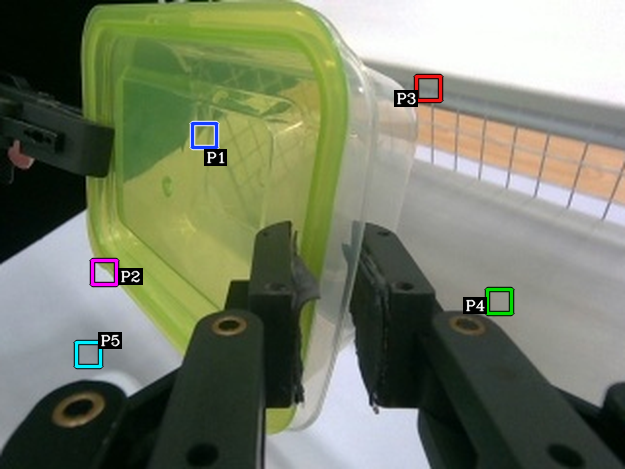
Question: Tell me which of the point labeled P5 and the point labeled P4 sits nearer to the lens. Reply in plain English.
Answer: Out of the point labeled P5 and the point labeled P4, closest to the camera is the point labeled P4.

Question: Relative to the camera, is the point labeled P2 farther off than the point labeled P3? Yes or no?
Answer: Yes

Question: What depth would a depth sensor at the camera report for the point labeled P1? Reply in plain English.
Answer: Relative to the camera, the point labeled P1 sits at a depth of 16.8 centimeters.

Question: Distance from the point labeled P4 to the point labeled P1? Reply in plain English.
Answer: Measured in 3D, the distance from the point labeled P1 to the point labeled P4 is 24.4 centimeters.

